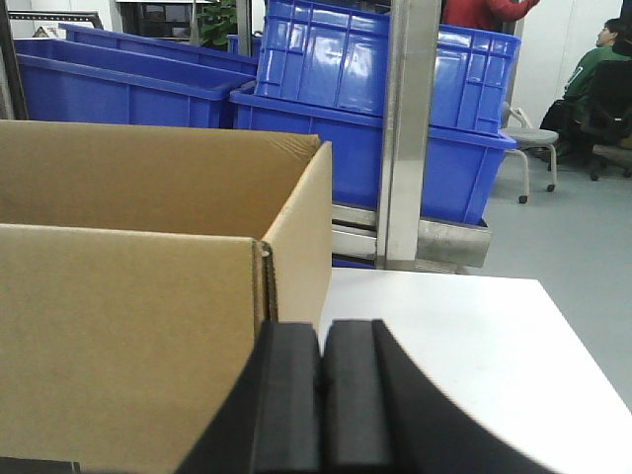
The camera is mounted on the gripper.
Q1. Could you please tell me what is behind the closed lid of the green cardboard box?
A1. The cardboard box is actually brown, and its top is open rather than closed by a lid.

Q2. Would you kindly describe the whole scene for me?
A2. An open cardboard box sits on a white surface, with a dark gripper in front of it at the bottom of the view. Behind it, blue plastic bins are stored on a metal rack. Farther back there are chairs and two people who are only partly in view.

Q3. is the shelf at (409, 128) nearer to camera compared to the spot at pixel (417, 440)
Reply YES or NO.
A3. NO

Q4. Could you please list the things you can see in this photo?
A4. Cardboard box, blue bins, metal rack, white tabletop, chair, people, dark gripper.

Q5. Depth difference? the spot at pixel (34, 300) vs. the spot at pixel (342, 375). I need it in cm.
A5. The spot at pixel (34, 300) sits 15.9 centimeters further back.

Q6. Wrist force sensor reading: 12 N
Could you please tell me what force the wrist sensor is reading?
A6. The wrist force sensor is reading 12 N.

